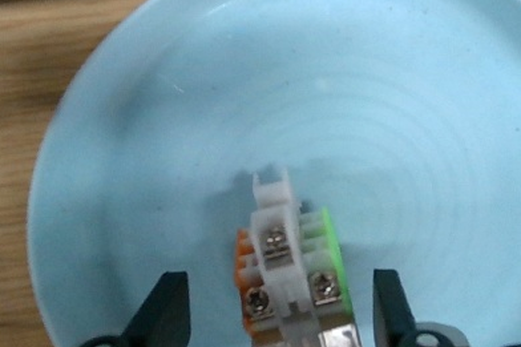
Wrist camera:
1. Self-check: in my camera frame, up or down to aim at the plate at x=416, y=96? Format: JSON
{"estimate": "up"}
2. Forward distance along the tool axis, fingertips to the plate (cm)? Format: JSON
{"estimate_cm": 1.2}
3. distance left right from fingers to the red button (cm)? Format: JSON Count left as positive.
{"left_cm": -0.4}
4. How far apart sideways are the gripper tips and the plate, and in what direction (cm)? Format: JSON Count left as positive.
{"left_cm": -4.4}
